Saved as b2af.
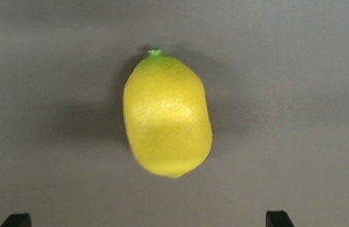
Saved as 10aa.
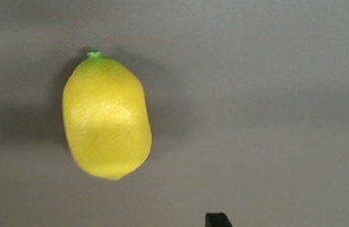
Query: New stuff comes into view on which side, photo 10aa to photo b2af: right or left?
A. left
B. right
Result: A
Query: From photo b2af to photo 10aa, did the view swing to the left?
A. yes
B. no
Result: B
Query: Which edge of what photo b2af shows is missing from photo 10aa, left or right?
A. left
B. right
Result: A
